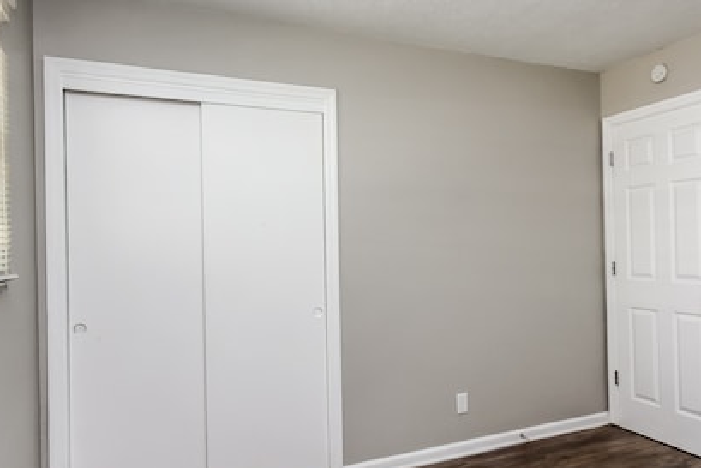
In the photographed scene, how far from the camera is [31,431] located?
6.88 feet

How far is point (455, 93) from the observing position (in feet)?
10.0

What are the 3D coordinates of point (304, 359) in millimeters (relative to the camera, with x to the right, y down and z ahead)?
(-239, 674, 2674)

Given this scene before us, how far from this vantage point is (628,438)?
309cm

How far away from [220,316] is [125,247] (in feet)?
1.77

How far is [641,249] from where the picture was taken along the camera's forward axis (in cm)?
312

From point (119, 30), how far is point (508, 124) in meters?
2.22

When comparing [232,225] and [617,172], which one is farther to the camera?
[617,172]

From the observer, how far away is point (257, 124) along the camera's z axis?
265cm

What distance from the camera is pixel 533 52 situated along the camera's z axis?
3086 mm

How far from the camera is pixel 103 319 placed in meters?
2.39

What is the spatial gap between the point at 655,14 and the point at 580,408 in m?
2.47

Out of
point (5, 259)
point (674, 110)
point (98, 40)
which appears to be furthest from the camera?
point (674, 110)

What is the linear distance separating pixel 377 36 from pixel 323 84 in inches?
17.4

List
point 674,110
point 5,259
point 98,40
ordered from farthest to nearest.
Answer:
point 674,110 > point 98,40 > point 5,259

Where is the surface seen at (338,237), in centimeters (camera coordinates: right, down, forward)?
(-6, 2, 274)

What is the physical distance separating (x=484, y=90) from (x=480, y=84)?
39 millimetres

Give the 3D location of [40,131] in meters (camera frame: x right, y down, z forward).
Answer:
(-1.34, -0.44, 2.31)

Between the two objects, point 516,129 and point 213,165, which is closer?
point 213,165

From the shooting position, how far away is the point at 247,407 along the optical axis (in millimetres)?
2570

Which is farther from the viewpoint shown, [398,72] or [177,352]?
[398,72]

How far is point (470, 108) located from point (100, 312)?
2.32m

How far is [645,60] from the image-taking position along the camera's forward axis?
122 inches
